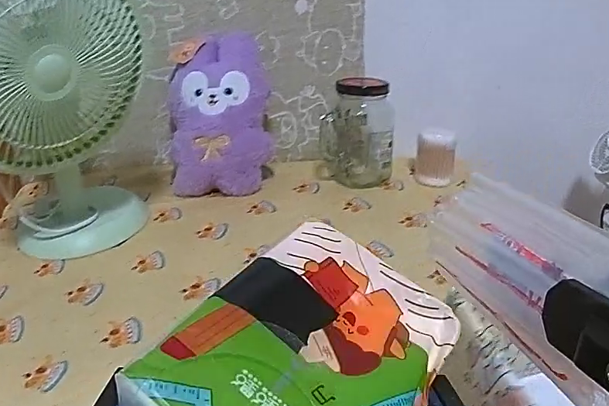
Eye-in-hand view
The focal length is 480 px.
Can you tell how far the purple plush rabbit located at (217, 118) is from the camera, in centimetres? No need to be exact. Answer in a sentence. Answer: From where the picture was taken, the purple plush rabbit located at (217, 118) is about 59 centimetres away.
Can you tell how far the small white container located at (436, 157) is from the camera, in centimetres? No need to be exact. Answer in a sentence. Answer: From where the picture was taken, the small white container located at (436, 157) is about 63 centimetres away.
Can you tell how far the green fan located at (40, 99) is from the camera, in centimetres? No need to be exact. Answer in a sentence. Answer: From where the picture was taken, the green fan located at (40, 99) is about 38 centimetres away.
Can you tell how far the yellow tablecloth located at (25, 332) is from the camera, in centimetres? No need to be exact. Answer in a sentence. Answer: From where the picture was taken, the yellow tablecloth located at (25, 332) is about 39 centimetres away.
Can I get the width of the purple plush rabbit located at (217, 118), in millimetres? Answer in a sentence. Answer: The purple plush rabbit located at (217, 118) is approximately 128 millimetres in width.
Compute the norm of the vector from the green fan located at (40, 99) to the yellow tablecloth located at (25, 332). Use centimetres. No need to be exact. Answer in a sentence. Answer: The green fan located at (40, 99) and the yellow tablecloth located at (25, 332) sit about 21 centimetres from each other.
